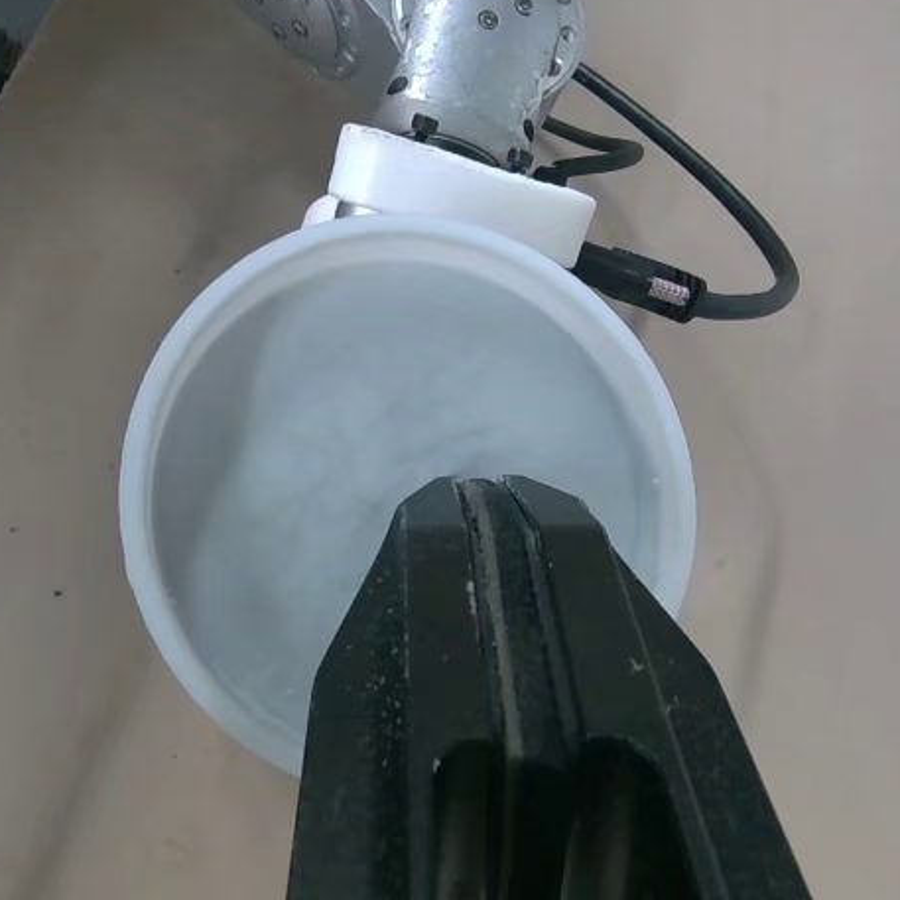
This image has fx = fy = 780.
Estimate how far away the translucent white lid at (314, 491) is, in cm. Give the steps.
Real size ≈ 6.7 cm
Endpoints: (127, 570), (647, 353)
Size in the image = √((647 − 127)² + (570 − 353)²) = 563 px
Distance from the camera = focal length × real size / size in the image = 780 × 6.7 / 563 = 9.3 cm
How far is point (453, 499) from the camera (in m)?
0.090
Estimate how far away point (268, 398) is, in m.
0.100
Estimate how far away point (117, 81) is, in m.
0.261
